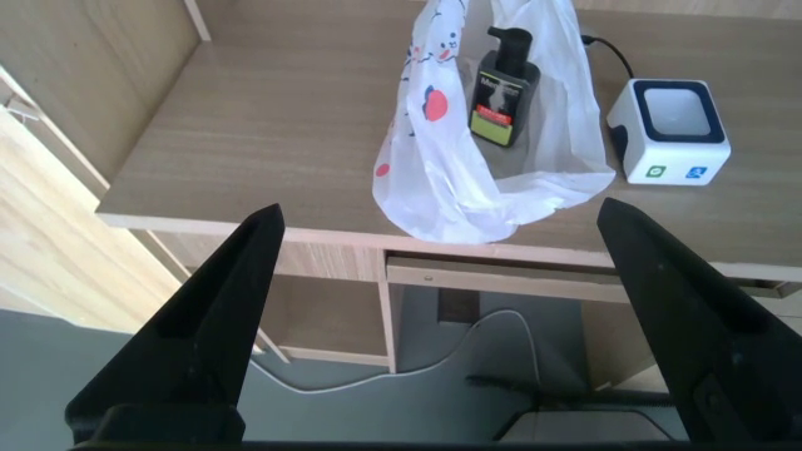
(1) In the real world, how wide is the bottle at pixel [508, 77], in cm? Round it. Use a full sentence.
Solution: For the bottle at pixel [508, 77], the width is 6 centimeters.
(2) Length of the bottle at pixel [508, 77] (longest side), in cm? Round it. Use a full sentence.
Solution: Measured along its longest side, the bottle at pixel [508, 77] is about 13 centimeters.
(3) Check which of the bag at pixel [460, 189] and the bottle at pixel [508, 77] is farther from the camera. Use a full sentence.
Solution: Between the bag at pixel [460, 189] and the bottle at pixel [508, 77], the one lying at greater depth is the bottle.
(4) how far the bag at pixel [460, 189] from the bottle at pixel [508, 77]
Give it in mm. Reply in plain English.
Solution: Straight-line distance, the bag at pixel [460, 189] to the bottle at pixel [508, 77]: 163 millimeters.
